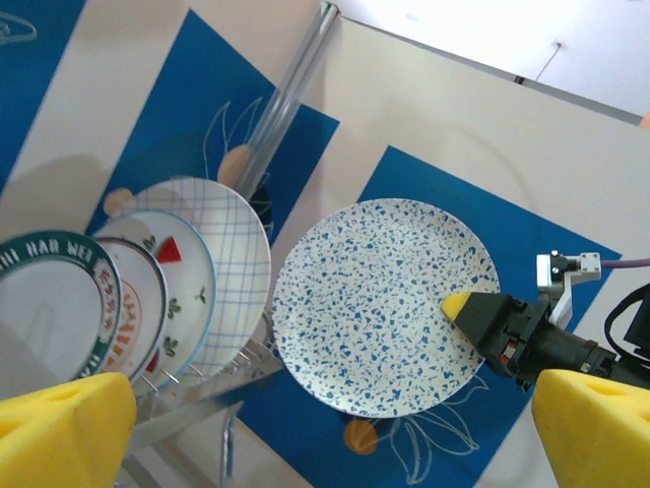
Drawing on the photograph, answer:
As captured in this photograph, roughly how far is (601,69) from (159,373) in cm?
256.9

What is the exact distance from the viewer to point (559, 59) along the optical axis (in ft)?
7.119

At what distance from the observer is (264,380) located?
519 mm

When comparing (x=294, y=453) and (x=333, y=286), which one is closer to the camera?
(x=333, y=286)

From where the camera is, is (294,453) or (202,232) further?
(294,453)

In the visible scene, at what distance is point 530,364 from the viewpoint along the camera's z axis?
0.341 m

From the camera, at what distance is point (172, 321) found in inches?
16.38

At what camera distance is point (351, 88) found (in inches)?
30.70

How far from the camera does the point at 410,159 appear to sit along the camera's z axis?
0.727 meters

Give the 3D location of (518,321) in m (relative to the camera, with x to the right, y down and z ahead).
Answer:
(0.164, 0.066, 0.337)

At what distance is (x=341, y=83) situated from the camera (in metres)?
0.789

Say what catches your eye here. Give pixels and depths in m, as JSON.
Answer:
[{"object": "speckled plate", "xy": [381, 305], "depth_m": 0.443}, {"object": "rack plates", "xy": [183, 285], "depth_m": 0.425}]

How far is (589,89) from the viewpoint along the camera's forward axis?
7.376ft

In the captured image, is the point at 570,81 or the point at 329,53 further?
the point at 570,81

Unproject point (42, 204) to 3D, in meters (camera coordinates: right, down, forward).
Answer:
(-0.380, -0.052, 0.529)

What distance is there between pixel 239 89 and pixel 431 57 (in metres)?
0.355

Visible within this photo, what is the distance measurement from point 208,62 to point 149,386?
49.8cm

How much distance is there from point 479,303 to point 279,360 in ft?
1.012
